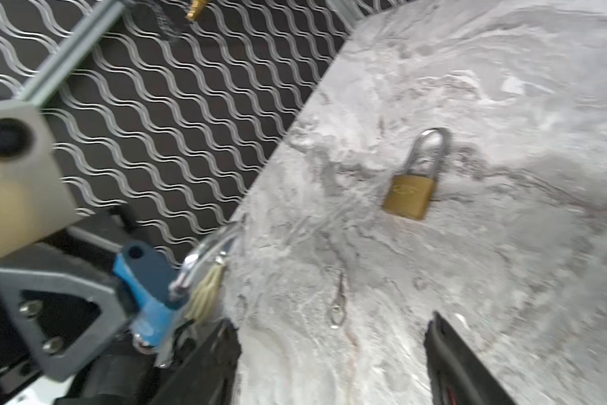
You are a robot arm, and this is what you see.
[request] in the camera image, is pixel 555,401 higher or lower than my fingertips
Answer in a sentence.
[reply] Pixel 555,401 is lower in the camera image.
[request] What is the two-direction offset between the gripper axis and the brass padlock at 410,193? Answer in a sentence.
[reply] You'd move 0.09 metres right and 0.11 metres down.
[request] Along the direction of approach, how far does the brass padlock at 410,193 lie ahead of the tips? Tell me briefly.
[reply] 0.24 metres more.
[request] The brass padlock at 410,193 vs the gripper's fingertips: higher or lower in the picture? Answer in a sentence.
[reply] In the picture, the brass padlock at 410,193 appears higher than the gripper's fingertips.
